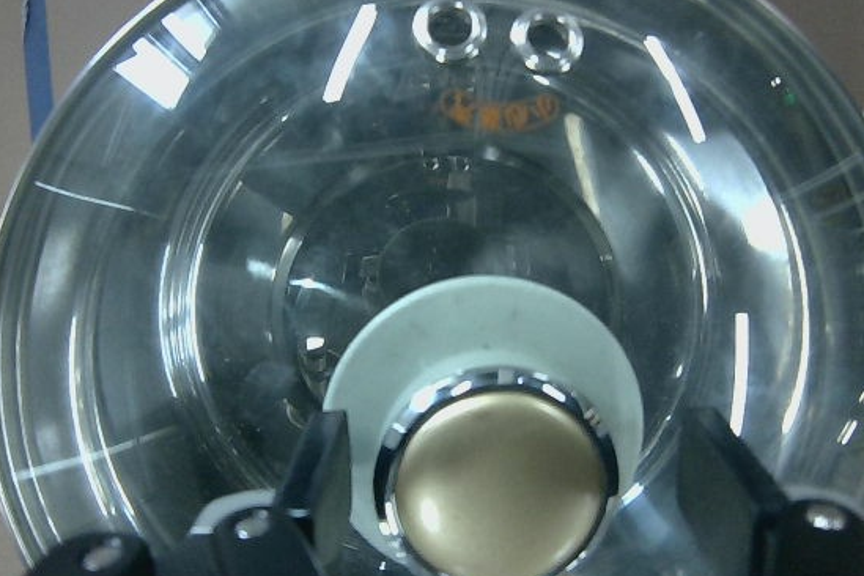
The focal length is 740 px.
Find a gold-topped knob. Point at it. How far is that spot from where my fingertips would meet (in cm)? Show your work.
Where the fingertips would meet: pixel (514, 446), depth ≈ 15.9 cm
Gold-topped knob: pixel (496, 482), depth ≈ 13.0 cm
Ahead = object depth - fingertip depth = 13.0 - 15.9 = -2.9 cm
Right of the fingertips ≈ -0.5 cm
Down from the fingertips ≈ -0.1 cm
Distance = √(ahead² + right² + down²) = √((-2.9)² + (-0.5)² + (-0.1)²) = 2.9 cm
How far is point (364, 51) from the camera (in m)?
0.180
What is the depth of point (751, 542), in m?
0.112
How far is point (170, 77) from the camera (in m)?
0.173
